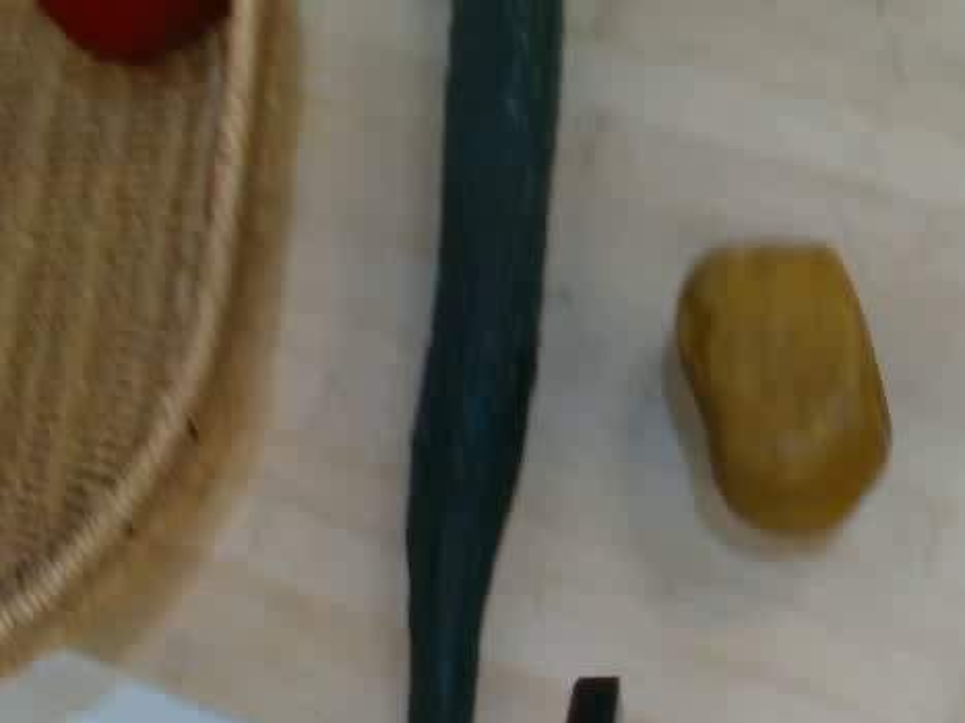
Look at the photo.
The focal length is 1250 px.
Q1. Distance of the cucumber at pixel [480, 352] from the lens?
A1. It's roughly 15.1in from the lens.

Q2. Can u tell how long the potato at pixel [784, 383] is
A2. I make the potato at pixel [784, 383] about 3.5in.

Q3. Check whether the width of the potato at pixel [784, 383] is under 4in. (Y/N)
A3. Y

